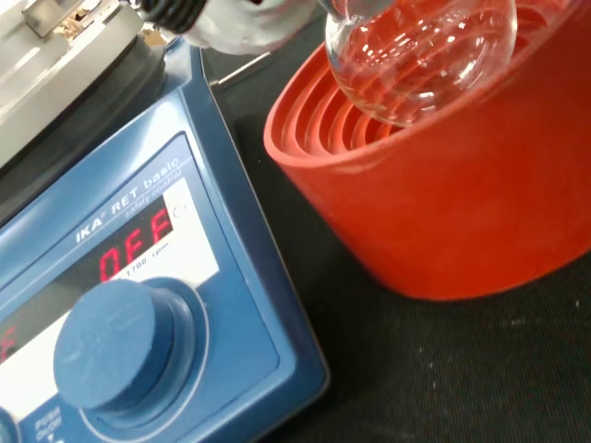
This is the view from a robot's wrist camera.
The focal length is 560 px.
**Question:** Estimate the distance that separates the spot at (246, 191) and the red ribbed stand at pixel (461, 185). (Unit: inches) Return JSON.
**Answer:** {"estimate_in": 3.1}

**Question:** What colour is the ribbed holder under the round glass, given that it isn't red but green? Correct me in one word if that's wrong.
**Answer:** Red

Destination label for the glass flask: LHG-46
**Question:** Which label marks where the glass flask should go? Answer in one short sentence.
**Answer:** The glass flask should go to LHG-46.

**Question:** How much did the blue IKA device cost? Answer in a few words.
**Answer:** I can't tell from the photo.

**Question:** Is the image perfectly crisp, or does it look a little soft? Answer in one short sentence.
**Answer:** The image looks a little soft and grainy.

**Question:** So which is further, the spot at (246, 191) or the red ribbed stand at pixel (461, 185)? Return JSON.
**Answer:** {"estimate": "spot at (246, 191)"}

